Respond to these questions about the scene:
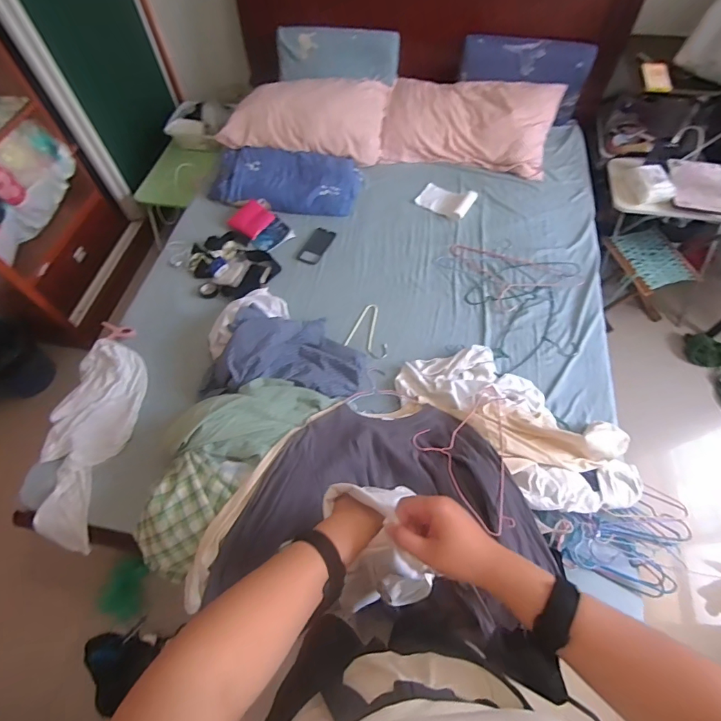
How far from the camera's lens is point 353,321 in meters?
1.24

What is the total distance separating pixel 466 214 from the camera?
149.8 cm

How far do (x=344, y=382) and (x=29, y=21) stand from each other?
62.24 inches

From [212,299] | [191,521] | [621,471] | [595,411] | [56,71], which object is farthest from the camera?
[56,71]

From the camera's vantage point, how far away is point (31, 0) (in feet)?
4.31

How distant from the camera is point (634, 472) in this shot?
0.99 m

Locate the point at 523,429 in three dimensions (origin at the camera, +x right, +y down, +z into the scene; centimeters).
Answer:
(39.0, 16.6, 97.3)

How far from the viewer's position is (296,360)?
1.13 meters

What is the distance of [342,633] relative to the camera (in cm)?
82.3

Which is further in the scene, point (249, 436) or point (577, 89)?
point (577, 89)

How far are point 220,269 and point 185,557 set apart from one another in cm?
88.1

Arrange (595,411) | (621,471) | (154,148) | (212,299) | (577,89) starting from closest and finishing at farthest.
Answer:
(621,471) < (595,411) < (212,299) < (577,89) < (154,148)

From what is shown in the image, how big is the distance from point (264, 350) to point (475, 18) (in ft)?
5.93

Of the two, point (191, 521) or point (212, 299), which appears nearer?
point (191, 521)

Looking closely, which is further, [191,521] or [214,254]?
[214,254]

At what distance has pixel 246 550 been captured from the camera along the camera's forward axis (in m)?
0.84

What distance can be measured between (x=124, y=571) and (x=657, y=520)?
4.780 ft

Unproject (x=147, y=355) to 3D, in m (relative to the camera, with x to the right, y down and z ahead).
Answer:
(-0.629, -0.015, 1.204)

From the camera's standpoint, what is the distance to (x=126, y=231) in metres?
1.98

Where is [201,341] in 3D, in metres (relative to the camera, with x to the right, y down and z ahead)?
(-0.486, -0.058, 1.245)

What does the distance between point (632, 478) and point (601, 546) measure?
186mm

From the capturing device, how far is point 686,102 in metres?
1.57

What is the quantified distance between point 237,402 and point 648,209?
1618 mm
